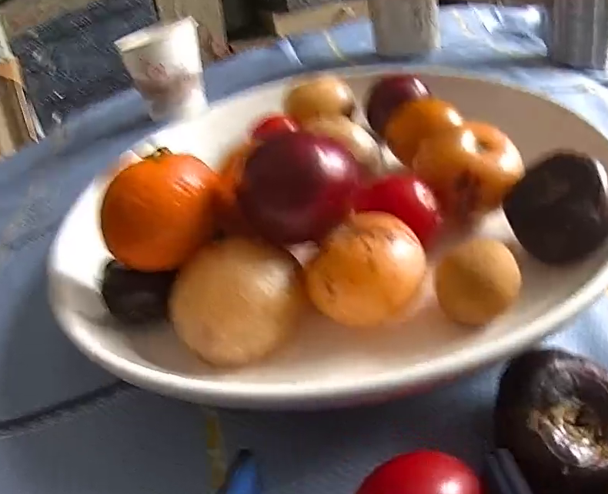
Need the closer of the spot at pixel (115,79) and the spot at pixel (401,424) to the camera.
spot at pixel (401,424)
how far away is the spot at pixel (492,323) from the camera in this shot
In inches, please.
5.4
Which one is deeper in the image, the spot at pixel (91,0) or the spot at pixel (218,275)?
spot at pixel (91,0)
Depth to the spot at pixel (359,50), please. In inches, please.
18.8
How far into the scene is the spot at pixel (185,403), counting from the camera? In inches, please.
6.2
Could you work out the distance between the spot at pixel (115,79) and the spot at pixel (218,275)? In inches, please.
48.5
